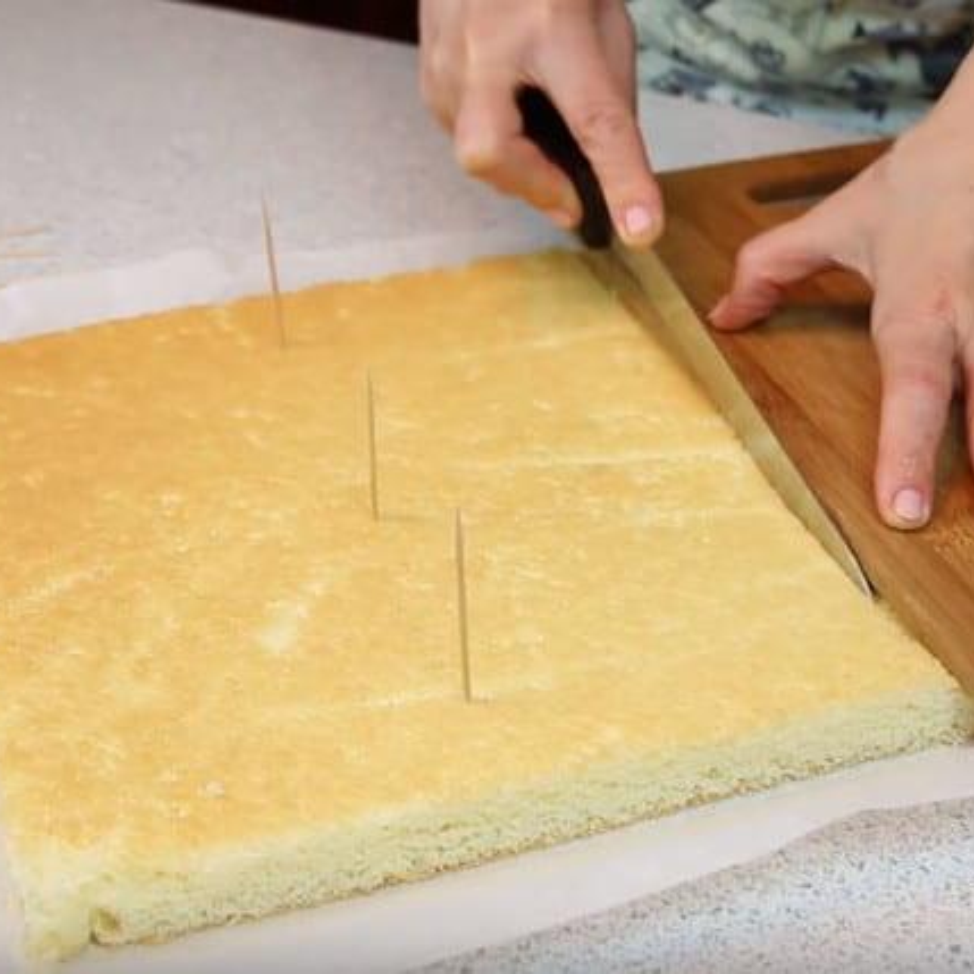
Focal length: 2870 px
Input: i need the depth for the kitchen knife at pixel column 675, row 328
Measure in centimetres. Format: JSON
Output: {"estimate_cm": 103.3}
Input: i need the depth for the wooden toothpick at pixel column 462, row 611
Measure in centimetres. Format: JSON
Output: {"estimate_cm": 85.9}
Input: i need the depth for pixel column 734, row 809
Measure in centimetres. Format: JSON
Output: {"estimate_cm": 85.7}
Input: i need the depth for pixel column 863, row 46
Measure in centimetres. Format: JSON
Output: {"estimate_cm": 119.4}
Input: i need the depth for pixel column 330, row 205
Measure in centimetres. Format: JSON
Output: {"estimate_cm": 119.2}
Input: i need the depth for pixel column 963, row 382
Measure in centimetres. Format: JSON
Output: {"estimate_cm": 97.7}
